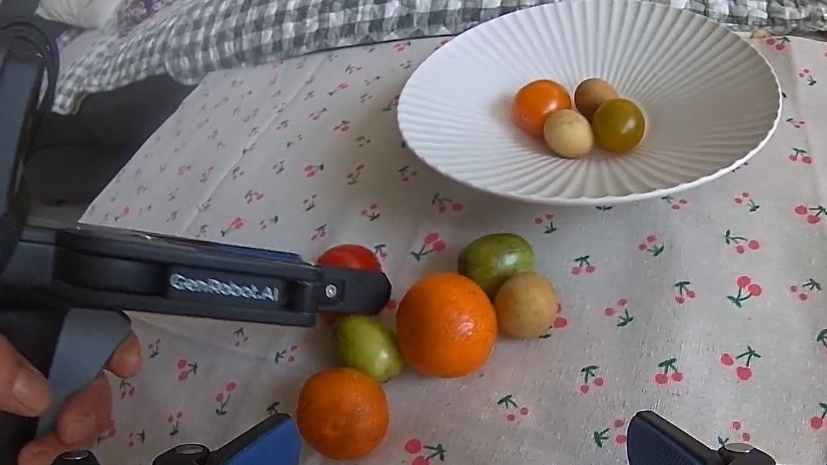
Is the orange tomato @ column 543, row 96's pixel x-coordinate less than half the image width?
no
If you cropped inward from the left edge of this photo, which would be cut off first, the green tomato @ column 364, row 343 or the orange tomato @ column 543, row 96?
the green tomato
If each half of the frame held a separate inventory, which half's inventory, left or right, would be missing the white ribbed bowl @ column 707, row 96?
left
After a horizontal flip of the picture, which one should I tell a viewer is the leftmost, the green tomato @ column 364, row 343 or the pale round fruit @ column 528, row 298?
the pale round fruit
Turned upside down by a half turn, would the image show the white ribbed bowl @ column 707, row 96 in its right half?
no
